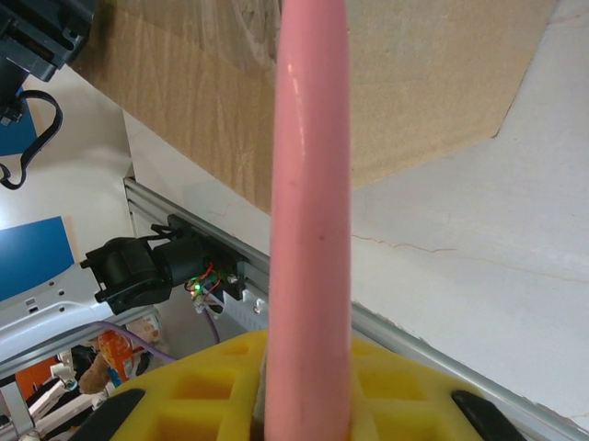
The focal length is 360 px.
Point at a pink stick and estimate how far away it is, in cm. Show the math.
Position in the image: (307, 381)
Opposite edges: (272, 220), (349, 220)
Span in pixels = 349 − 272 = 77 px
True span ≈ 1.2 cm
Depth = focal length × true span / span in pixels = 360 × 1.2 / 77 = 5.6 cm
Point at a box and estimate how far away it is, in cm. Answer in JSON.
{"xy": [187, 64], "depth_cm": 11.7}
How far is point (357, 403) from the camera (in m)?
0.060
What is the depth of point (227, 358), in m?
0.075
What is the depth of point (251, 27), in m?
0.087
